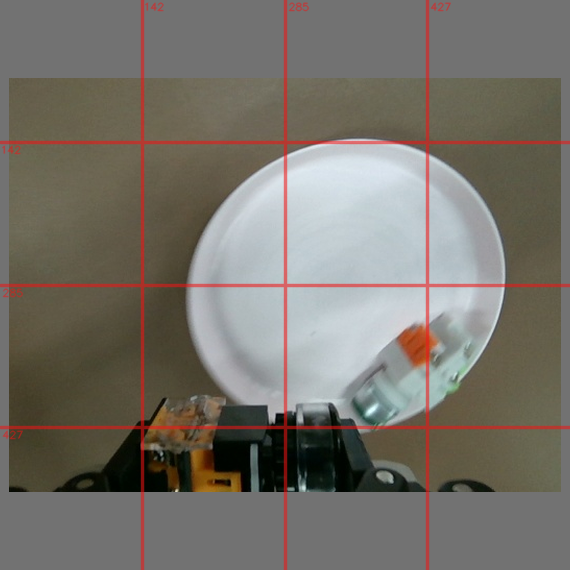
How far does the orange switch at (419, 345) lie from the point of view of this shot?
The distance from the camera to the orange switch at (419, 345) is 247mm.
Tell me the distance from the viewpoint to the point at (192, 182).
The estimated depth of the point at (192, 182) from the camera is 227mm.
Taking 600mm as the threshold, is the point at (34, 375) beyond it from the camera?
No
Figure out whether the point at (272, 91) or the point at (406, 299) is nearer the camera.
Checking the point at (406, 299) against the point at (272, 91), the one with less depth is the point at (272, 91).
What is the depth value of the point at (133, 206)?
The camera sees the point at (133, 206) at a depth of 230mm.
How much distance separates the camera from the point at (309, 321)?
Along the camera's viewing axis, the point at (309, 321) is 256mm out.
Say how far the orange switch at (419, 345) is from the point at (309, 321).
The estimated distance from the point at (309, 321) to the orange switch at (419, 345) is 68mm.
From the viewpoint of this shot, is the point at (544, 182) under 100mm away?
No
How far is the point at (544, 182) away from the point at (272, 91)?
From the point at (544, 182) to the point at (272, 91) it is 165mm.
